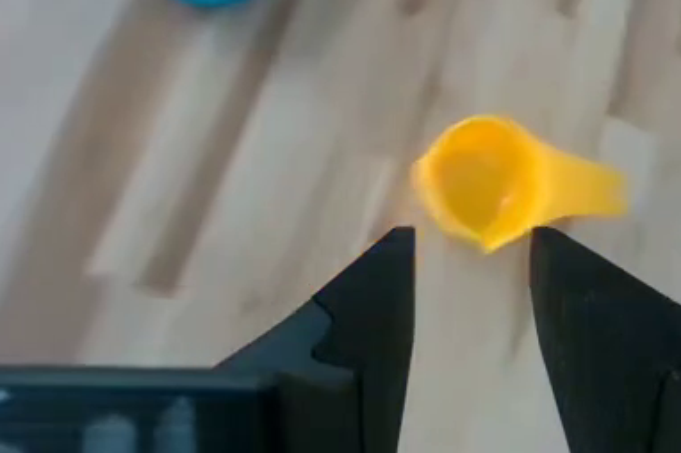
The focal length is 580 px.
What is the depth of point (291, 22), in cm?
34.9
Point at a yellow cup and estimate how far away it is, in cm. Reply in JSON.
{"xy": [496, 179], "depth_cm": 36.5}
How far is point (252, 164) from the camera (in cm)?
32.6
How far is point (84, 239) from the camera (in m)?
0.293
